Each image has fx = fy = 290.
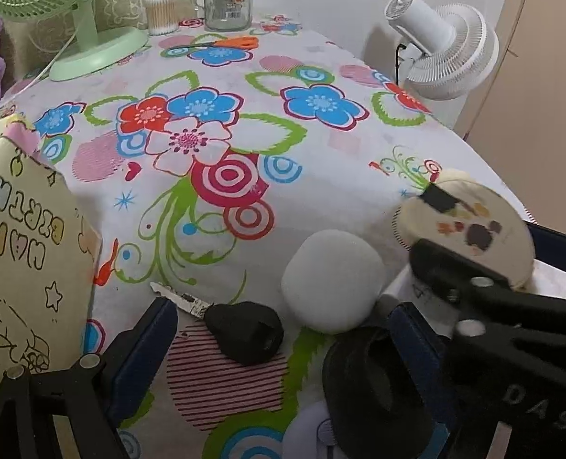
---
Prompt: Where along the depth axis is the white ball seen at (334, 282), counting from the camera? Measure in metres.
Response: 0.135 metres

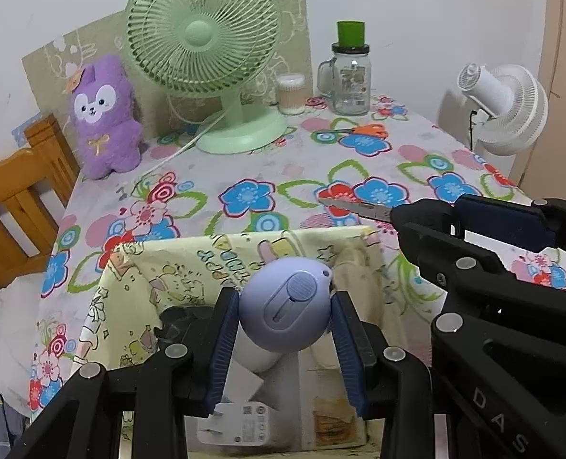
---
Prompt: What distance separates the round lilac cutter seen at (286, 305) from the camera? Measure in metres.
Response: 0.117 metres

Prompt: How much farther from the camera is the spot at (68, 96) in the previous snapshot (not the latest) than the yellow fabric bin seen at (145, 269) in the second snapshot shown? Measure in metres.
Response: 0.052 metres

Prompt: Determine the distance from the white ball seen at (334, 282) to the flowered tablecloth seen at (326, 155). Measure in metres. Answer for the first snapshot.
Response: 0.113 metres

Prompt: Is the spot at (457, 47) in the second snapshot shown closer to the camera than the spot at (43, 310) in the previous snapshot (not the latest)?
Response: No

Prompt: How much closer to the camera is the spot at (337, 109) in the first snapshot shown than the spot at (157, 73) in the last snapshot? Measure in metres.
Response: 0.084 metres

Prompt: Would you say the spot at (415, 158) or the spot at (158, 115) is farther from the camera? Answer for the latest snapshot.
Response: The spot at (158, 115)

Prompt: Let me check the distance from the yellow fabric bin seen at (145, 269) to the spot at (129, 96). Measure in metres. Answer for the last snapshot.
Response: 0.385 metres

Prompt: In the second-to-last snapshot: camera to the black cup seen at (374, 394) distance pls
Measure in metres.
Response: 0.102 metres

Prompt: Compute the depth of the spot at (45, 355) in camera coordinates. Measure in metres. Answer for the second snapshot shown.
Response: 0.229 metres

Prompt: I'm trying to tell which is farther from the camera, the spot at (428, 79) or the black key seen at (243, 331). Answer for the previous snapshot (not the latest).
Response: The spot at (428, 79)

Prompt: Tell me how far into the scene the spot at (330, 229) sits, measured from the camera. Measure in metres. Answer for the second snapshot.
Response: 0.198 metres

